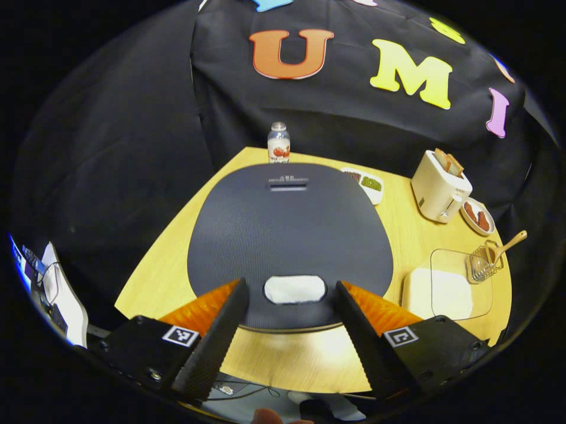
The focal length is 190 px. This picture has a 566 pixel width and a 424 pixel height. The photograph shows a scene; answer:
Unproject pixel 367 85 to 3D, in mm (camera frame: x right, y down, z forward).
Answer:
(282, -508, 467)

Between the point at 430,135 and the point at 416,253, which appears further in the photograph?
the point at 430,135

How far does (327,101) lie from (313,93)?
6.2 centimetres

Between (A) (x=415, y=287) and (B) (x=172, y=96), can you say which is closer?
(A) (x=415, y=287)

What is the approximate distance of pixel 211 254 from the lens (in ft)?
0.528

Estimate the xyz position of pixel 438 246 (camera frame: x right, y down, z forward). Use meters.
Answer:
(0.386, 0.098, 0.343)

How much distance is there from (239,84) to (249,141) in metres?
0.289

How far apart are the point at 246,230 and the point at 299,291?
0.273 feet

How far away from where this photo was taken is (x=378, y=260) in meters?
0.150

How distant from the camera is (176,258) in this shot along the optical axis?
13.42 inches

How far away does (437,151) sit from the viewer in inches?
15.42

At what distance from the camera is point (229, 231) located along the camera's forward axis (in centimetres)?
17.9

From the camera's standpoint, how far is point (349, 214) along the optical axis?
0.628 feet

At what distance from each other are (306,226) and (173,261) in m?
0.314

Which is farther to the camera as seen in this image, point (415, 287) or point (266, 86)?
point (266, 86)

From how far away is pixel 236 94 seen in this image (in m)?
0.590

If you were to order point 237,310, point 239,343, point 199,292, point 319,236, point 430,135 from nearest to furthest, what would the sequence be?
1. point 237,310
2. point 199,292
3. point 319,236
4. point 239,343
5. point 430,135

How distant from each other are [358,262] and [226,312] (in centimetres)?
11.6

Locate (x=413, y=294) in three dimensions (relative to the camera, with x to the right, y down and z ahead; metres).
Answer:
(0.217, 0.158, 0.232)

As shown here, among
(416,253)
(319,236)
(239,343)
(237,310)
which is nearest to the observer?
(237,310)

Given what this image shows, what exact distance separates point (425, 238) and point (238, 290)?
455 millimetres

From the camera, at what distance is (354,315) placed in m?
0.094

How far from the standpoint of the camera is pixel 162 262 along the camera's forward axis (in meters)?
0.330
